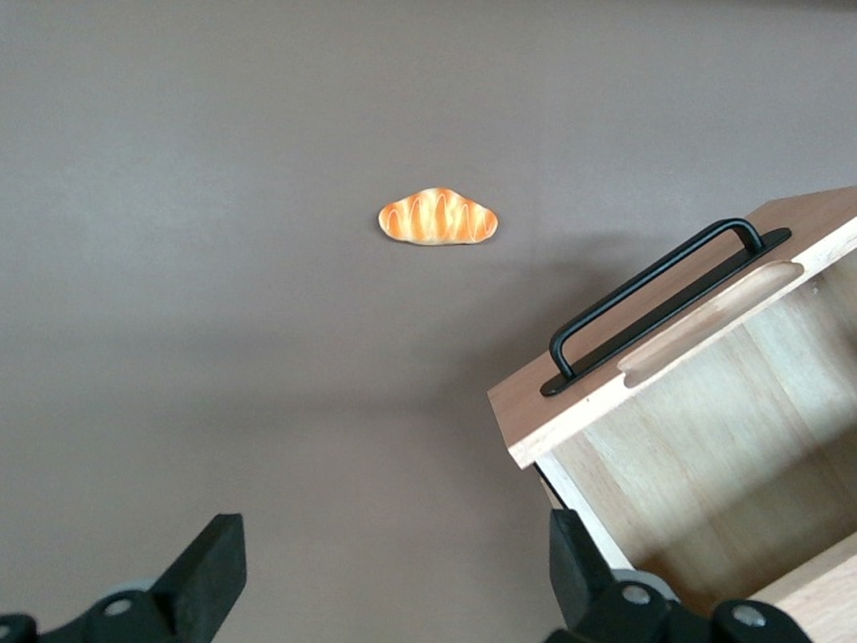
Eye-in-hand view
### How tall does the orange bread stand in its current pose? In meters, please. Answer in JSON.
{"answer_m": 0.023}

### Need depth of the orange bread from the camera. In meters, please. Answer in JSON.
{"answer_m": 0.593}

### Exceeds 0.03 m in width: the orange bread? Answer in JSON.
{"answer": true}

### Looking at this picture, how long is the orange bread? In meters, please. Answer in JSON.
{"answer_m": 0.135}

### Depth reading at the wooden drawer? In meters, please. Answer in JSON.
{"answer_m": 0.432}

